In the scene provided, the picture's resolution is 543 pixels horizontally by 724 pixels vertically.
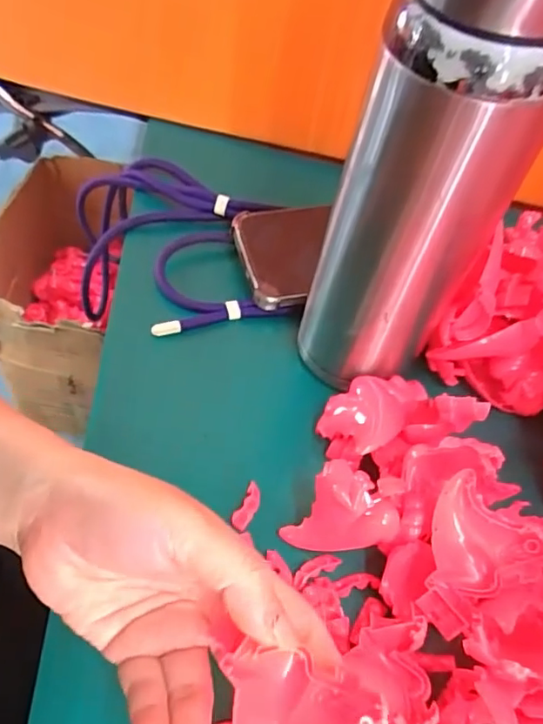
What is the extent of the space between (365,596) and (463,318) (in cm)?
17.4

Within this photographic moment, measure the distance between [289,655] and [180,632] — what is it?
4.6 cm

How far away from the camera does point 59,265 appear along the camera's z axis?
1.096 metres

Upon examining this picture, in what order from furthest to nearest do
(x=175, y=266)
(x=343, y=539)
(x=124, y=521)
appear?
1. (x=175, y=266)
2. (x=343, y=539)
3. (x=124, y=521)

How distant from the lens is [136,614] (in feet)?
0.693

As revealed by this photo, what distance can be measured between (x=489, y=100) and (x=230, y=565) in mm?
197

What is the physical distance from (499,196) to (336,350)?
0.125m

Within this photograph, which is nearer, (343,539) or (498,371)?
(343,539)

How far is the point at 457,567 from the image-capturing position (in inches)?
11.14

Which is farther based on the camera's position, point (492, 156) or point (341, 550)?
point (341, 550)

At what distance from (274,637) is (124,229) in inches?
14.04

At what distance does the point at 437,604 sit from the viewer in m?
0.271

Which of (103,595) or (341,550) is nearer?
(103,595)

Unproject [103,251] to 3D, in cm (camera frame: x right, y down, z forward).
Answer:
(-14.1, -8.4, 45.8)

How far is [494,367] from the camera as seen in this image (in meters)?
0.374

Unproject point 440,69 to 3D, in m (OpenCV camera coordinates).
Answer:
(0.059, -0.102, 0.230)

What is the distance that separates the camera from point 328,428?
34.0 cm

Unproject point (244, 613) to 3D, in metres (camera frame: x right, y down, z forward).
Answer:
(-0.010, 0.087, 0.175)

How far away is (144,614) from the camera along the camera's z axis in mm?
212

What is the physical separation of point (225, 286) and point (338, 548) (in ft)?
0.774

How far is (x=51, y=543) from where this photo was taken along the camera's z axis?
20.1cm

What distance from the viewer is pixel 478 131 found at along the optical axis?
0.247 meters

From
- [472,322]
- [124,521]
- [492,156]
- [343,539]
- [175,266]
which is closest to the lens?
[124,521]
